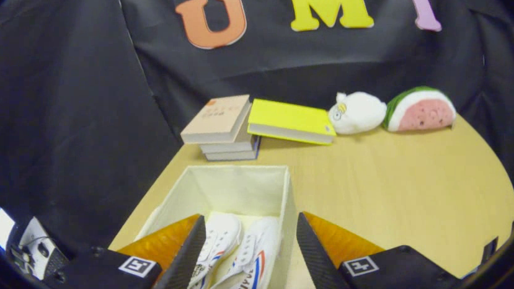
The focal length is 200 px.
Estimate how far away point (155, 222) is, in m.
0.256
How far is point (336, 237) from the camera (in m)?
0.102
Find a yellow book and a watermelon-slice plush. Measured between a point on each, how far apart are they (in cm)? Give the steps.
Yellow book: pixel (281, 120), depth ≈ 59.7 cm
Watermelon-slice plush: pixel (422, 110), depth ≈ 46.3 cm
Offset in the image plane ≈ 46.3 cm
Depth offset = 59.7 − 46.3 = 13.4 cm
Total distance = √(offset in the image plane² + depth offset²) = √(46.3² + 13.4²) = 48.2 cm
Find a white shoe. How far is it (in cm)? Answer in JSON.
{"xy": [257, 255], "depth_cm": 29.8}
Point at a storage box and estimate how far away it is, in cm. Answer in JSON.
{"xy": [243, 190], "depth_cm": 34.9}
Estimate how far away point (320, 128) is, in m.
0.586
